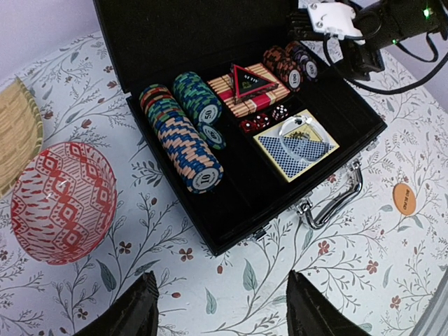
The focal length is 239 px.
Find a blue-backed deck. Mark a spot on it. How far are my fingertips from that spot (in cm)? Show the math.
Where the fingertips would meet: pixel (222, 285), depth: about 9.4 cm
Blue-backed deck: pixel (298, 148), depth: about 25.4 cm
Ahead = object depth - fingertip depth = 25.4 - 9.4 = 16.0 cm
Right of the fingertips: about 8.3 cm
Down from the fingertips: about -6.9 cm
Distance = sqrt(ahead^2 + right^2 + down^2) = sqrt(16.0^2 + 8.3^2 + (-6.9)^2) = 19.3 cm
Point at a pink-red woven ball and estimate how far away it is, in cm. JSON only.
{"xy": [64, 203], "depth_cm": 21.7}
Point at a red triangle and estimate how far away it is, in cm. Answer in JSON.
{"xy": [251, 80], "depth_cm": 28.8}
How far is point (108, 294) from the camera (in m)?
0.193
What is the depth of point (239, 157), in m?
0.262
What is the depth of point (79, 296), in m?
0.186
